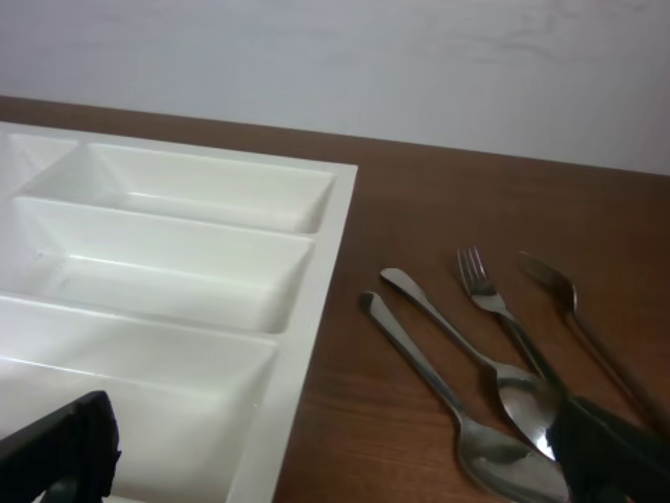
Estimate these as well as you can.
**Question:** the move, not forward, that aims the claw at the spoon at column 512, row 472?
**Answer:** Shift 100 mm to the right and 148 mm down.

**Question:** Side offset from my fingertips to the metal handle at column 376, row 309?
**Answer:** Should be 31 mm to the right.

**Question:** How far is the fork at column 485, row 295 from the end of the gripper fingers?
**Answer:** approx 302 mm

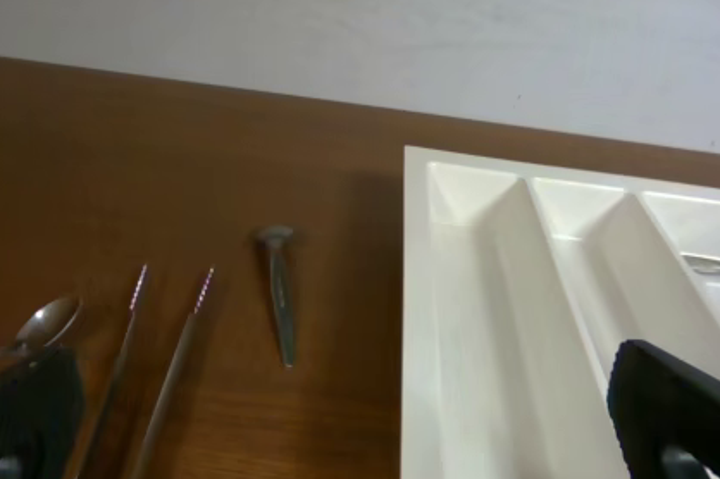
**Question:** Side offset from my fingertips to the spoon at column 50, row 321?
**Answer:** Should be 165 mm to the left.

